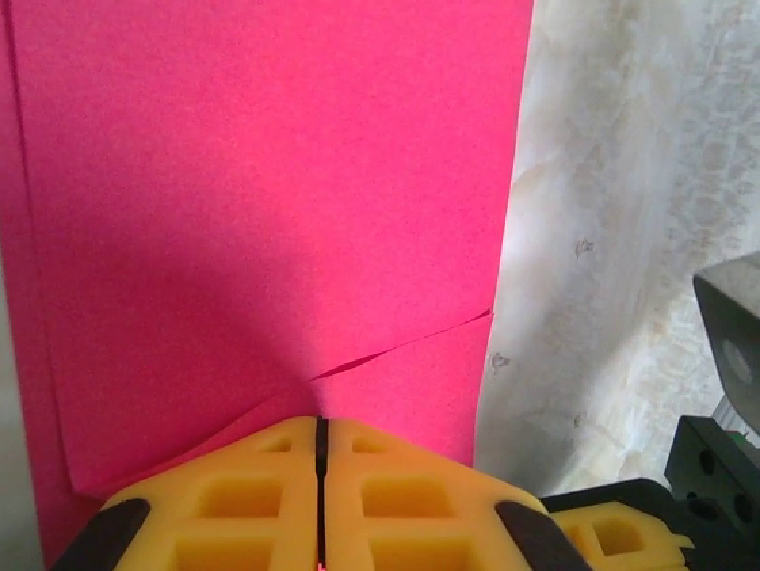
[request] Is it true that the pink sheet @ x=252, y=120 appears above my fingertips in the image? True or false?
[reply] true
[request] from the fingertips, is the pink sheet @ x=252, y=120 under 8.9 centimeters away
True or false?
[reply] true
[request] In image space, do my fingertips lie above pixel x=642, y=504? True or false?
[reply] true
